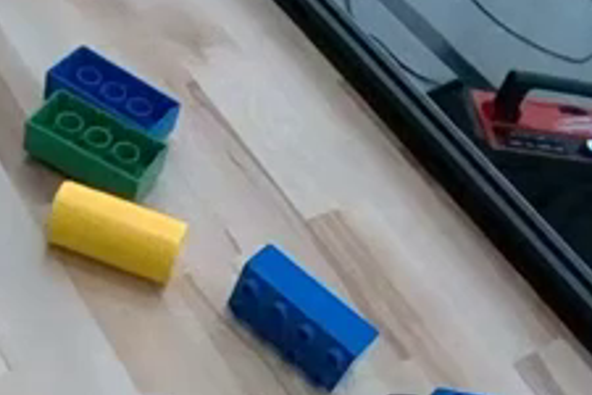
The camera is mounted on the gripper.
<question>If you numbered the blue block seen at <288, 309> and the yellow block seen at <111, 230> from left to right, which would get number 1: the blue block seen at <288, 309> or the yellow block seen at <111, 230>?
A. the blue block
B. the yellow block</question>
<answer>B</answer>
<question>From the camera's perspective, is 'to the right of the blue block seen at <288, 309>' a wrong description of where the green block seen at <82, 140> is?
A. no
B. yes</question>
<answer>B</answer>
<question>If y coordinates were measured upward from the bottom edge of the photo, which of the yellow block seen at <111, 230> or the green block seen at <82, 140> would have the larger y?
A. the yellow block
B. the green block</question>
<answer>B</answer>
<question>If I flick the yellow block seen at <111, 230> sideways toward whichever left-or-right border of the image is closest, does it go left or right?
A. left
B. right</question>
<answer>A</answer>
